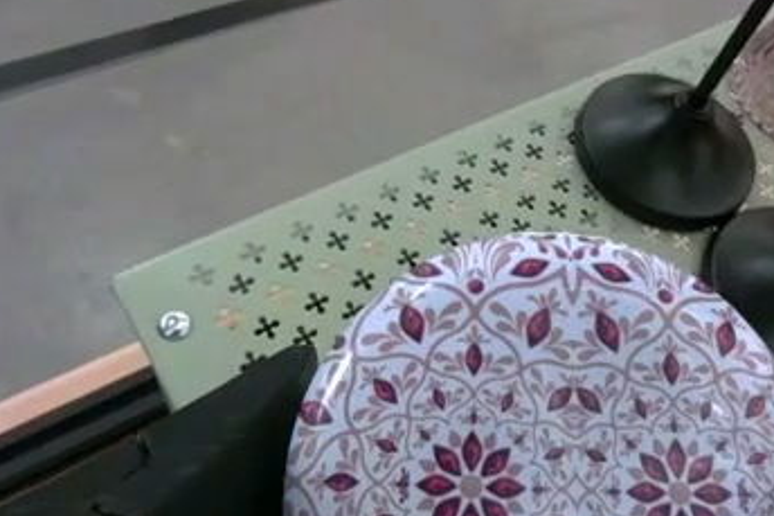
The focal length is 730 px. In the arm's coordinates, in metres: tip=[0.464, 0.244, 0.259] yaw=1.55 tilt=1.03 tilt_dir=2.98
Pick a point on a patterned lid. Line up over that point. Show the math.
Patterned lid: pixel (556, 447)
Going straight down, the gripper lands at: (534, 378)
Gap right in the picture ≈ -0.006 m (as if seen from straight overhead; perspective puts the point's pixel right of the landing spot)
Gap up in the picture ≈ -0.020 m
Picture right, in the arm's axes = (cos(yaw), sin(yaw)) = (cos(1.55), sin(1.55)) = (0.021, 1.000)
Picture up, in the arm's axes = (-sin(yaw), cos(yaw)) = (-1.000, 0.021)
Move = gap right × picture right + gap up × picture up = -0.006 × (0.021, 1.000) + (-0.020) × (-1.000, 0.021) = (0.020, -0.006) m
Target = tip + move = (0.464, 0.244) + (0.020, -0.006) = (0.484, 0.238) m
Distance to move = √(0.020² + (-0.006)²) = 0.021 m
Lined up already (within 0.02 m)? 0.021 ≥ 0.02, so no
